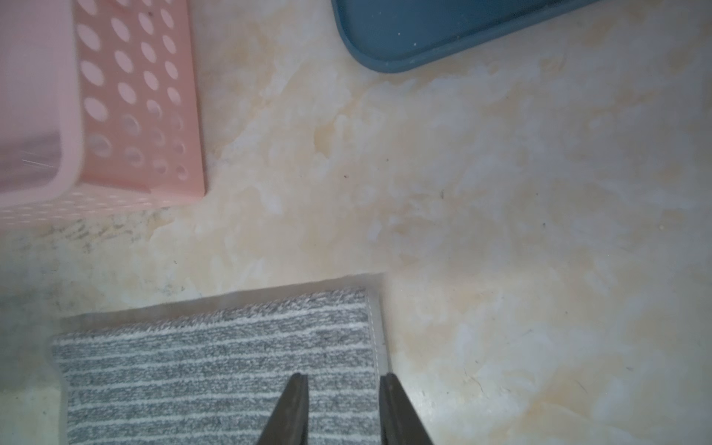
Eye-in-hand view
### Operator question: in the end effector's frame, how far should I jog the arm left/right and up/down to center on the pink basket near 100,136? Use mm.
110 millimeters to the left, 74 millimeters up.

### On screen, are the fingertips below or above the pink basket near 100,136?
Below.

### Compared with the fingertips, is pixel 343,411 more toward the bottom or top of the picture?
Bottom.

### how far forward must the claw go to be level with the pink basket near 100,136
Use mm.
50 millimeters.

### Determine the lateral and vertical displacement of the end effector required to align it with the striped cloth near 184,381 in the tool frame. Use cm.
12.4 centimeters to the left, 8.4 centimeters down.

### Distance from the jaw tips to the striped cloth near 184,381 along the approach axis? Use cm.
5.3 centimeters.

